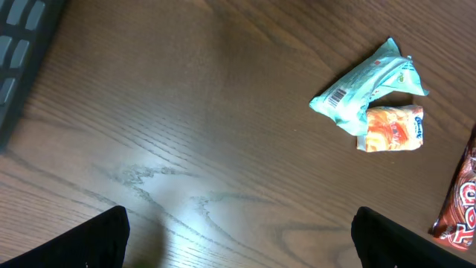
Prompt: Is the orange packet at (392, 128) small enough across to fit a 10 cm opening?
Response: yep

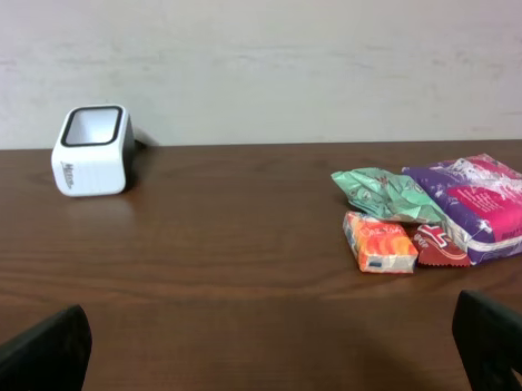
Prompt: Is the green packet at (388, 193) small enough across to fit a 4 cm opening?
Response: nope

